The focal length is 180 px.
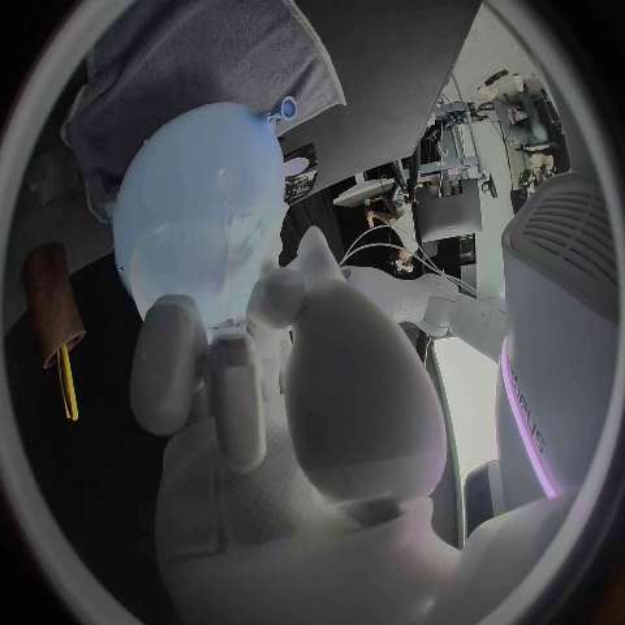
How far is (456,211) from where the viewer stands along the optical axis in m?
0.913

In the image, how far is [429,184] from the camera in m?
0.983

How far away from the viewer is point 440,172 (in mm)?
849

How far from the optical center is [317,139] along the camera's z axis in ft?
0.885

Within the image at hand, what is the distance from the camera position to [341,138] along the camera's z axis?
28.8 cm

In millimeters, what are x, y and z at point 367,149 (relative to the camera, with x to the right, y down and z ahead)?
(155, -335, 362)

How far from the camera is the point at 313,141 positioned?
0.272 m

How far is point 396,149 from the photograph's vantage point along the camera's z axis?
0.385m

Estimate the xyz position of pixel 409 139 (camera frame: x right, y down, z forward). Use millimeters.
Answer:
(266, -360, 328)

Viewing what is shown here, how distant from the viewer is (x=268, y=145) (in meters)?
0.111

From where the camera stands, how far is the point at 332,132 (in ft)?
0.839

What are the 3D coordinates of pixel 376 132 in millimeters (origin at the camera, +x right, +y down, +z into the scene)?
(148, -306, 281)
